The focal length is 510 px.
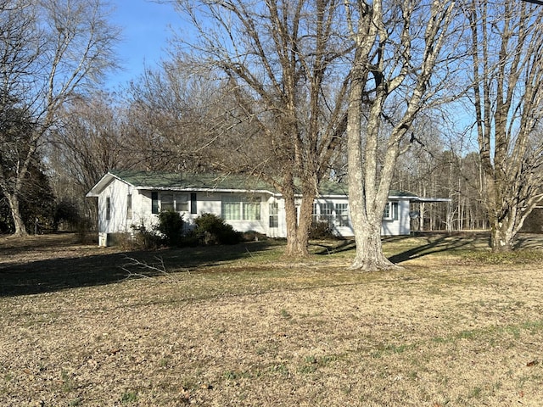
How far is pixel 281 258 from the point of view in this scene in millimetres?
16719

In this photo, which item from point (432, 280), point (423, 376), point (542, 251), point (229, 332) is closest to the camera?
point (423, 376)

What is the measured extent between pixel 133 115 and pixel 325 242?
16047 mm

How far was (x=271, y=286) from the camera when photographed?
1046 centimetres

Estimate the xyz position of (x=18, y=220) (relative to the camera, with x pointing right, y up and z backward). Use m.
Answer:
(-16.34, -1.12, -32.88)

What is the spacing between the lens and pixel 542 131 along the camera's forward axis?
16078 millimetres

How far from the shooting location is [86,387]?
4.58 m

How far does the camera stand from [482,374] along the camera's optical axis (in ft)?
15.8

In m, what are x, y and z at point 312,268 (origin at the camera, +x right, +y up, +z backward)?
(1.11, -1.76, -13.79)

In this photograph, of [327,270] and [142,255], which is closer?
[327,270]

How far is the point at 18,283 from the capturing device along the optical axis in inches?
467

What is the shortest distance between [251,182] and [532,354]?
524 inches

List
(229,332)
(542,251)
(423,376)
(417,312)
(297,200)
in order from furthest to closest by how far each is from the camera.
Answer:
1. (297,200)
2. (542,251)
3. (417,312)
4. (229,332)
5. (423,376)

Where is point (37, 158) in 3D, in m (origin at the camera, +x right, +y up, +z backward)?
(-8.95, 1.71, -19.52)

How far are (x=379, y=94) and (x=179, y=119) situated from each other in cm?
825

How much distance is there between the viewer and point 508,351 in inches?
218

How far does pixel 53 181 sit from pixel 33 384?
137 ft

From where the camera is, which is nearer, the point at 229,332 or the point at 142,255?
the point at 229,332

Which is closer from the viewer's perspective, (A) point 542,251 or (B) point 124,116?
(A) point 542,251

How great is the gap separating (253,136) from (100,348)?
11.1m

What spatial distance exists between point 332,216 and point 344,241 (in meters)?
3.62

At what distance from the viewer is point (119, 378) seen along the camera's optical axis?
4816 millimetres

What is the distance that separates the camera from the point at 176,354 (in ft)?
18.2
